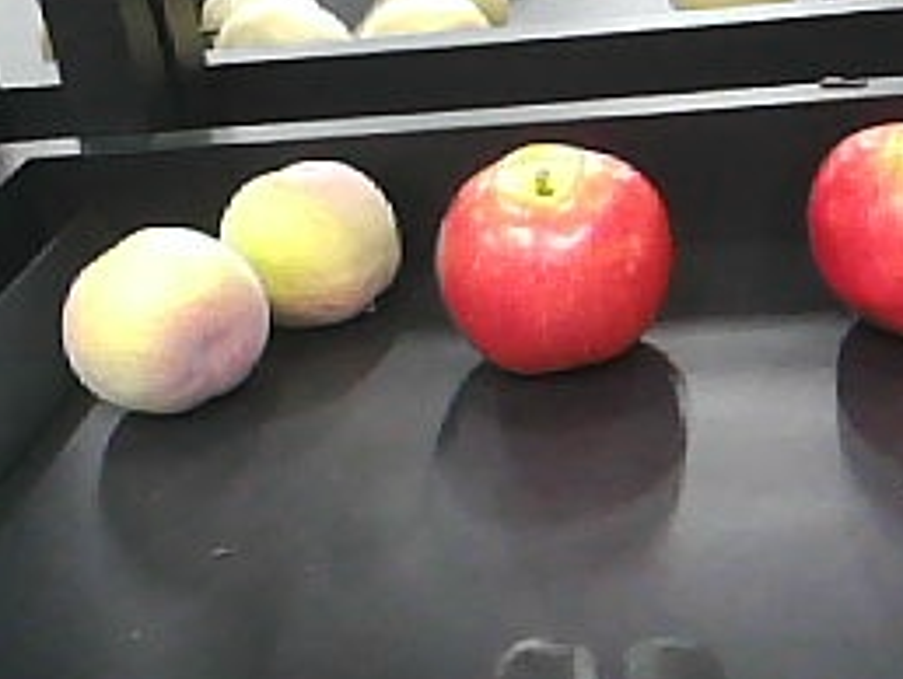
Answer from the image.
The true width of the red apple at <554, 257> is 3.8 inches.
